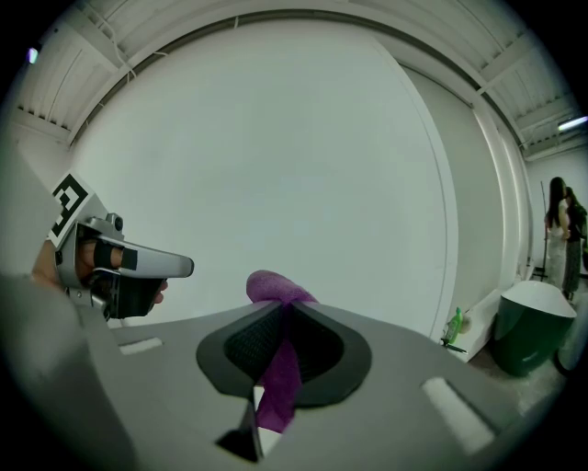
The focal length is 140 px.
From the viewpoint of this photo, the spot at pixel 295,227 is 362 millimeters away.
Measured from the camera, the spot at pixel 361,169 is 369 millimeters away.
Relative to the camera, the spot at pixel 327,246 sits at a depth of 365 millimeters.
